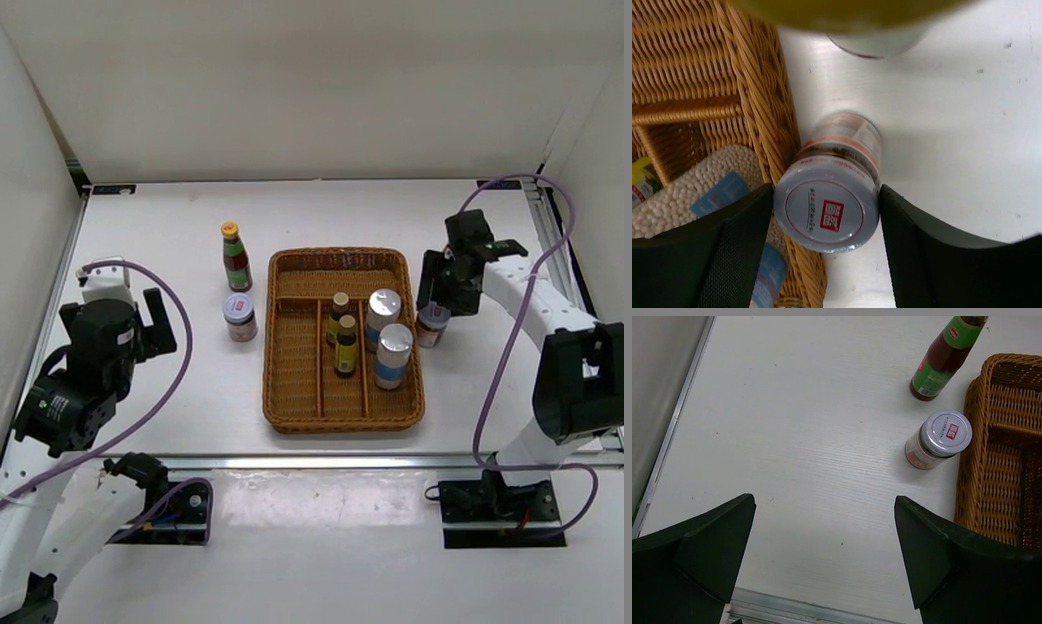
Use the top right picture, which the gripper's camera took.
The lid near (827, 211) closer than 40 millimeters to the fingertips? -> Yep.
